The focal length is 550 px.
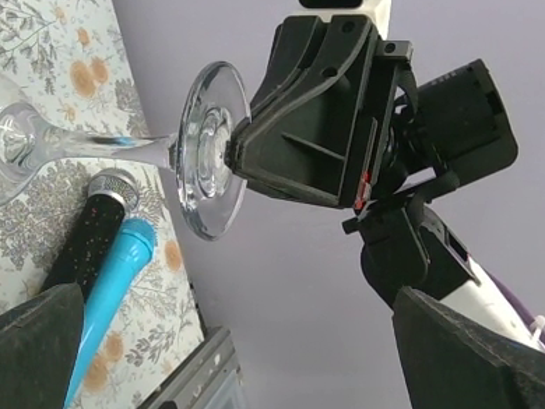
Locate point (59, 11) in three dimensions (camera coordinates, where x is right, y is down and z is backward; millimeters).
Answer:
(-223, -201, -571)

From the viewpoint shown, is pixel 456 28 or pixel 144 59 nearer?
pixel 456 28

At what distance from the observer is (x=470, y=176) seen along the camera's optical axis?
36.2 cm

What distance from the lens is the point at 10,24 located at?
49.3 centimetres

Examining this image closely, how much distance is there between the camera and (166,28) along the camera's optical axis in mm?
713

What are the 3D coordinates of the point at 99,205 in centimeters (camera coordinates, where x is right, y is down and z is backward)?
(-16.2, 0.1, -50.9)

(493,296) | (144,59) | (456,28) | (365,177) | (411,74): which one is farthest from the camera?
(144,59)

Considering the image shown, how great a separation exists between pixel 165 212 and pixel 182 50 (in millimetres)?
210

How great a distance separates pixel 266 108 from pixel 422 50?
0.44m

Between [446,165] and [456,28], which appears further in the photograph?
[456,28]

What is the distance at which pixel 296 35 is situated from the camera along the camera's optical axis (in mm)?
302

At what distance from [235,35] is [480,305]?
1.521 ft

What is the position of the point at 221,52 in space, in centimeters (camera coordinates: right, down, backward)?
(-6.5, -19.2, -70.3)

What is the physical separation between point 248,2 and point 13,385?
25.51 inches

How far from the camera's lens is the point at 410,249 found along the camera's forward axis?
36.0 centimetres

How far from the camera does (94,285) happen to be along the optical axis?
0.48 m

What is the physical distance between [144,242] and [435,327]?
45.4 centimetres

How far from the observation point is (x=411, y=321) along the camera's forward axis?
13.8 centimetres

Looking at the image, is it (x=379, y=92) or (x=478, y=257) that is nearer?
(x=379, y=92)

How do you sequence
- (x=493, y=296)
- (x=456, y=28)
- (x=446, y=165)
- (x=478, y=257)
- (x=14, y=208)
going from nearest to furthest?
(x=446, y=165) < (x=493, y=296) < (x=14, y=208) < (x=456, y=28) < (x=478, y=257)

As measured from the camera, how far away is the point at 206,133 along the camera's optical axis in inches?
7.94

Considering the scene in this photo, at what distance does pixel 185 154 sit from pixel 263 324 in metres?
0.62

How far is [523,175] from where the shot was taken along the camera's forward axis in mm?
623
